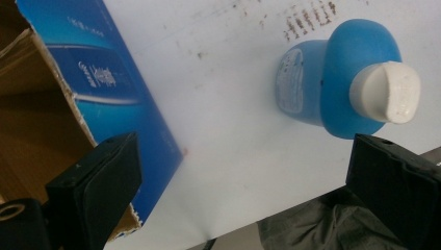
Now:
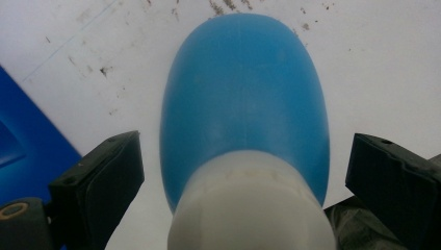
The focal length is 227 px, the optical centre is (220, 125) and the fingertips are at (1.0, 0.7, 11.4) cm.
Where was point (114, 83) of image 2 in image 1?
[206, 65]
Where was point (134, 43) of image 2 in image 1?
[228, 39]
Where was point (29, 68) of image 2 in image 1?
[143, 44]
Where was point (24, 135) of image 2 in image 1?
[139, 90]
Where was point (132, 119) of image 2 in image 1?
[212, 94]
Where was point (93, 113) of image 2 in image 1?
[182, 85]
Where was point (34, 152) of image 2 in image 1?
[144, 104]
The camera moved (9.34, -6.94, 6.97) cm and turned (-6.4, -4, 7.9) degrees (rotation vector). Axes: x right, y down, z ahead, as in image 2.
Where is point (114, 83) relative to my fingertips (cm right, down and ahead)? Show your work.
Same point in image 1: (206, 65)
Lens distortion: small
With the camera's turn undone = (206, 65) rotated by (6.4, 4, -7.9) degrees = (211, 39)
Shift in x = 211 - 114 = 97 px
Pixels from centre = 211 - 220 = -9 px
Depth = (focal length × move right - pixels from centre × move ahead) / shift = (227 × 9.34 - (-9) × 6.97) / 97 = (2120.18 - (-62.73)) / 97 = 2182.91 / 97 = 22.5 cm
Right of the camera = (x - centre x) × depth / focal length = (114 - 220) × 22.5 / 227 = -10.5 cm
Down from the camera = (y - centre y) × depth / focal length = (83 - 125) × 22.5 / 227 = -4.2 cm
From the fingertips = (right, down, depth) - fingertips = (-10.5, -4.2, 22.5) - (1.0, 0.7, 11.4) = (-11.5, -4.9, 11.1) cm
Between the fingers? no
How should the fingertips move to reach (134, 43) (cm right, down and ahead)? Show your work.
Same point in image 1: (228, 39)
Lens distortion: small
With the camera's turn undone = (228, 39) rotated by (6.4, 4, -7.9) degrees = (230, 7)
Shift in x = 230 - 134 = 96 px
Pixels from centre = 230 - 220 = 10 px
Depth = (focal length × move right - pixels from centre × move ahead) / shift = (227 × 9.34 - 10 × 6.97) / 96 = (2120.18 - 69.7) / 96 = 2050.48 / 96 = 21.4 cm
Right of the camera = (x - centre x) × depth / focal length = (134 - 220) × 21.4 / 227 = -8.1 cm
Down from the camera = (y - centre y) × depth / focal length = (43 - 125) × 21.4 / 227 = -7.7 cm
From the fingertips = (right, down, depth) - fingertips = (-8.1, -7.7, 21.4) - (1.0, 0.7, 11.4) = (-9.1, -8.4, 10.0) cm
Between the fingers? no
